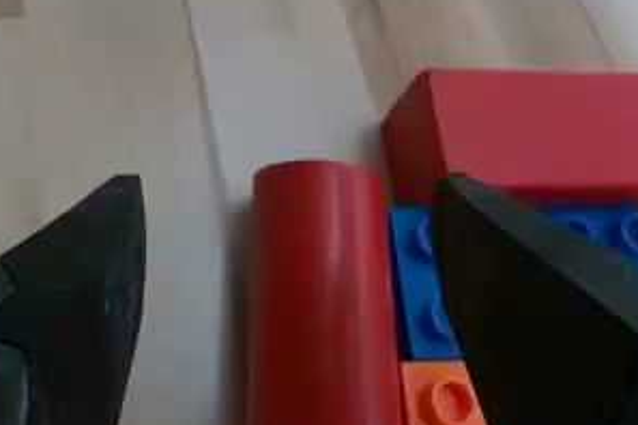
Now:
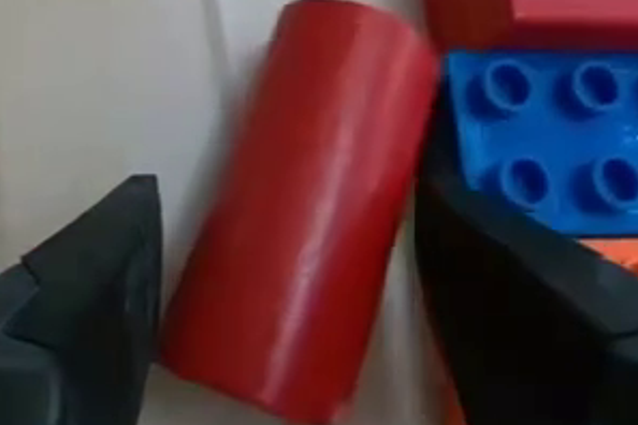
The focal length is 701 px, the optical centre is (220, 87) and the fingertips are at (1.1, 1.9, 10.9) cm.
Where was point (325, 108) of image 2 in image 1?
[310, 243]
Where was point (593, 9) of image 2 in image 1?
[507, 176]
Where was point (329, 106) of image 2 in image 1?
[313, 240]
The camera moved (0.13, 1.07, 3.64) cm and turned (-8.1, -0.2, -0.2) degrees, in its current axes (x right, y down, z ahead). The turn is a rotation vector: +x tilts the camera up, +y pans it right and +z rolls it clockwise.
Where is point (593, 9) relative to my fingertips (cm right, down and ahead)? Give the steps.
In image 1: (507, 176)
Lens distortion: small
Without the rotation = (507, 176) rotated by (8.1, 0.2, 0.2) degrees = (507, 77)
Parallax in x = 507 − 593 = -86 px
Pixels from centre = 507 − 220 = 287 px
Depth = (focal length × move right − pixels from centre × move ahead) ÷ parallax = (701 × 0.13 − 287 × 3.64) ÷ (-86) = (91.13 − 1044.68) ÷ (-86) = -953.55 ÷ (-86) = 11.1 cm
Right of the camera = (x − centre x) × depth ÷ focal length = (593 − 220) × 11.1 ÷ 701 = 5.9 cm
Down from the camera = (y − centre y) × depth ÷ focal length = (9 − 87) × 11.1 ÷ 701 = -1.2 cm
From the fingertips = (right, down, depth) − fingertips = (5.9, -1.2, 11.1) − (1.1, 1.9, 10.9) = (4.8, -3.1, 0.2) cm
Would the fingertips close on that exact spot? no
